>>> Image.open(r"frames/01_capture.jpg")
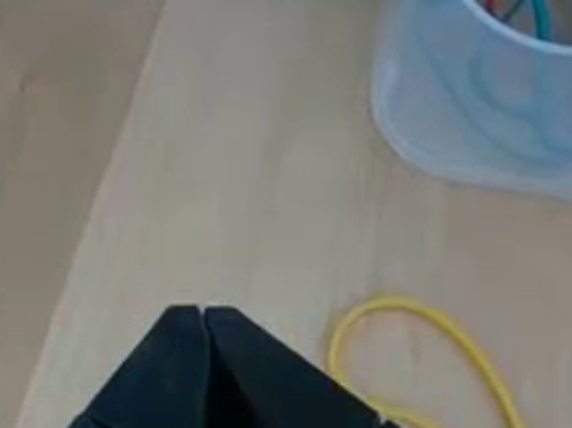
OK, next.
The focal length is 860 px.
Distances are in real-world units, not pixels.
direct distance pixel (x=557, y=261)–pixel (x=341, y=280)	2 inches
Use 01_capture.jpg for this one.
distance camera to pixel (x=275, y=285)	9 inches
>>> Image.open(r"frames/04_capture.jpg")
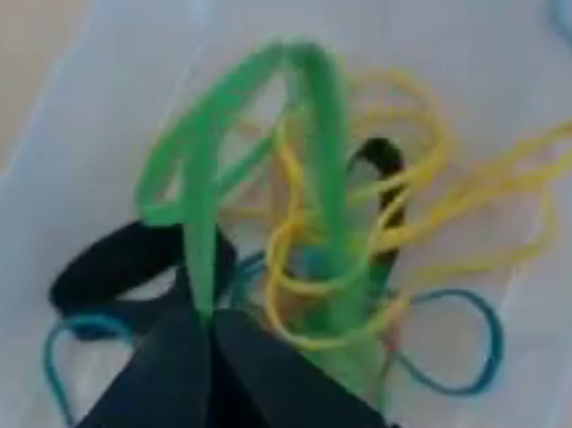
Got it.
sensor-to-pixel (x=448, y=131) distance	11 inches
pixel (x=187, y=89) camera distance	11 inches
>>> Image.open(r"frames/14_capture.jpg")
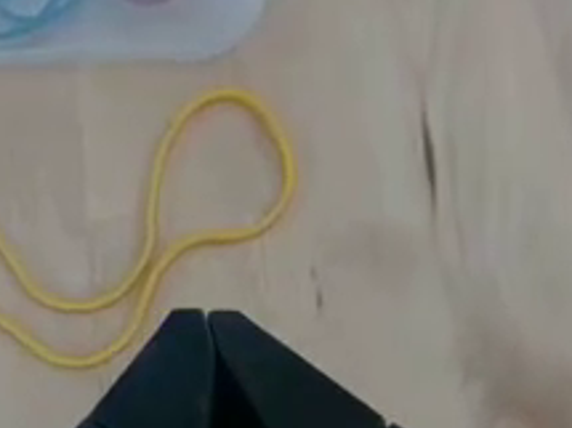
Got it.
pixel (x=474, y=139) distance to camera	10 inches
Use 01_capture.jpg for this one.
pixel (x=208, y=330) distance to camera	4 inches
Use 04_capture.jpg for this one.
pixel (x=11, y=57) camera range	11 inches
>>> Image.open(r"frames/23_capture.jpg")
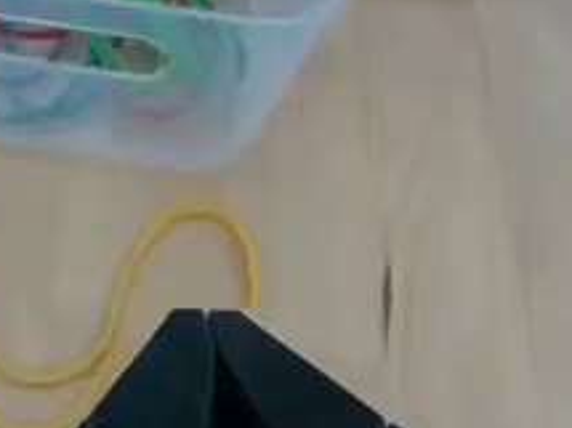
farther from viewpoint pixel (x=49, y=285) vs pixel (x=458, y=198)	pixel (x=458, y=198)
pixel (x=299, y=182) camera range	11 inches
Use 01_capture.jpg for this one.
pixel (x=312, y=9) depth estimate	11 inches
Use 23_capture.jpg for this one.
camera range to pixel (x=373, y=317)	10 inches
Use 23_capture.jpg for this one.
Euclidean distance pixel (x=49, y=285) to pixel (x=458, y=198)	5 inches
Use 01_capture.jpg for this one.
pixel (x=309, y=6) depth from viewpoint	11 inches
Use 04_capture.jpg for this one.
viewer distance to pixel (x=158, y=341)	4 inches
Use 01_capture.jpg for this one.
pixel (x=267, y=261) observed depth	9 inches
